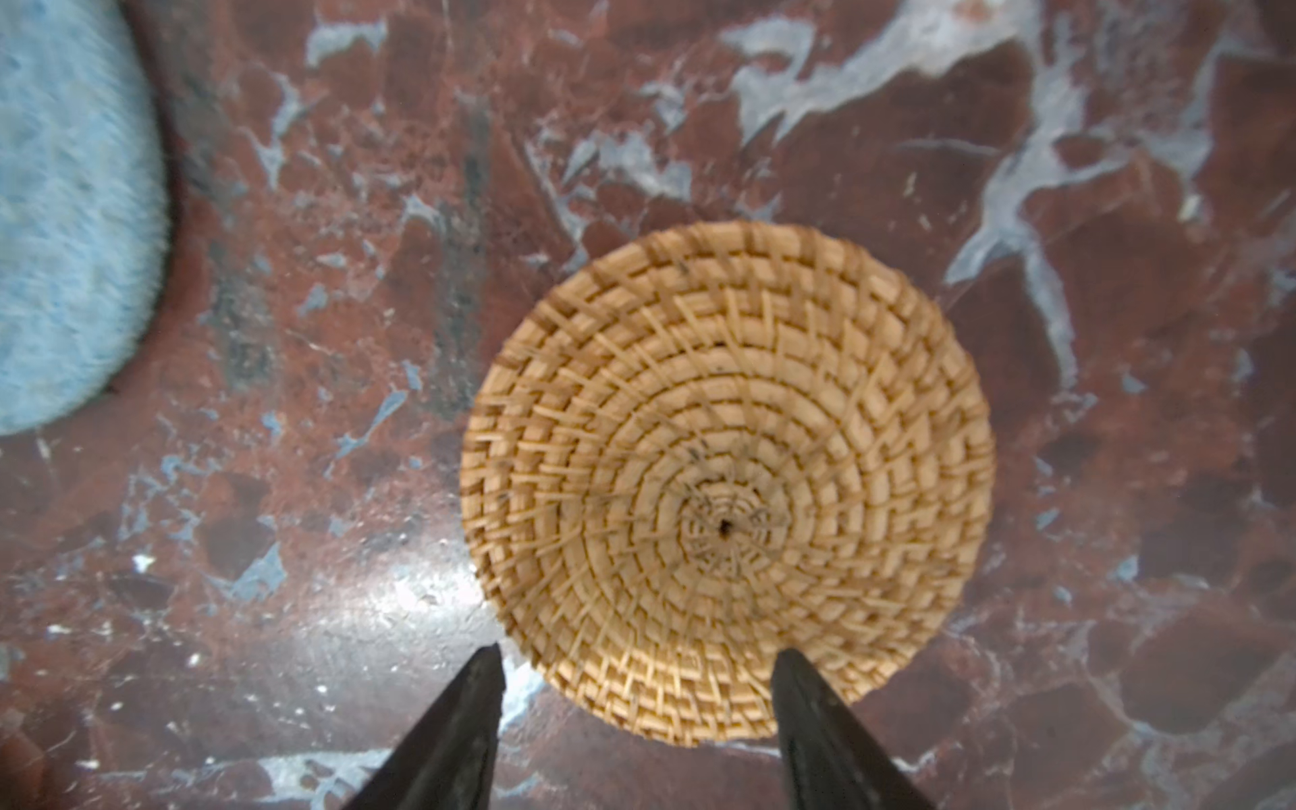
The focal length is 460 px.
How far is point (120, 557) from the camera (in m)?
0.10
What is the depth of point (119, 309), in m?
0.08
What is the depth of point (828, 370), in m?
0.09
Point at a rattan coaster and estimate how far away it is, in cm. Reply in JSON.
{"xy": [726, 479], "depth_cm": 9.3}
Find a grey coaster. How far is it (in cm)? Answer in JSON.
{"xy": [110, 277], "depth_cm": 7.9}
